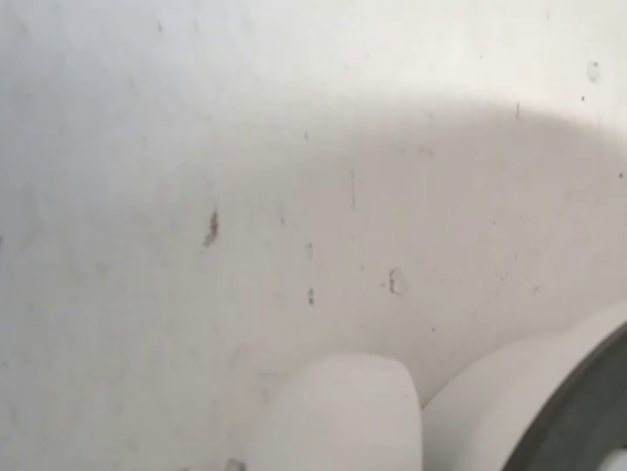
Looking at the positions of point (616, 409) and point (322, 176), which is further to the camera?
point (322, 176)

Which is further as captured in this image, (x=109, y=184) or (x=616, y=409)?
(x=109, y=184)

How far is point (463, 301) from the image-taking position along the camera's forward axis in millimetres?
129

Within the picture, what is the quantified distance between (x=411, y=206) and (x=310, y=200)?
22mm

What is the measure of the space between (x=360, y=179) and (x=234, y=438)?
0.177 ft

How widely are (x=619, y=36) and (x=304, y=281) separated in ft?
0.343

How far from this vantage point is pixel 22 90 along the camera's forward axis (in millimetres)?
110

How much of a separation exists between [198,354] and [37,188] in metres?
0.035

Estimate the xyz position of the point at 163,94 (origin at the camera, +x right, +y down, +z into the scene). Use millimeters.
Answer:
(-24, -21, 116)

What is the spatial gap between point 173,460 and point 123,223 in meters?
0.039

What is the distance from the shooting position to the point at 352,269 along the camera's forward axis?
12.2 centimetres

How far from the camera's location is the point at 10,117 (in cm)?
10.9

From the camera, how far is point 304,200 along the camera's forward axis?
121 mm

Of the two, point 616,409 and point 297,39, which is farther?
point 297,39

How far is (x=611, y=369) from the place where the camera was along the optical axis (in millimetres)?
77

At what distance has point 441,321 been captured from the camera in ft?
0.415

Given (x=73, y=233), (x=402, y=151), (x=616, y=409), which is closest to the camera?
(x=616, y=409)

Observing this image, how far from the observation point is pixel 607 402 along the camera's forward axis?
3.00 inches

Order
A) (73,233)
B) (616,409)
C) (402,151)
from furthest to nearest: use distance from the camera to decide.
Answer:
(402,151), (73,233), (616,409)

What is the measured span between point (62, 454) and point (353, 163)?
7.2 cm

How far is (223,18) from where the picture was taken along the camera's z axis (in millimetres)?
121

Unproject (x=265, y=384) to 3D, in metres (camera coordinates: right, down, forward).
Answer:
(-0.009, 0.027, 0.114)

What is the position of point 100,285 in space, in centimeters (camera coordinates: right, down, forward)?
(-3.4, 0.9, 10.9)
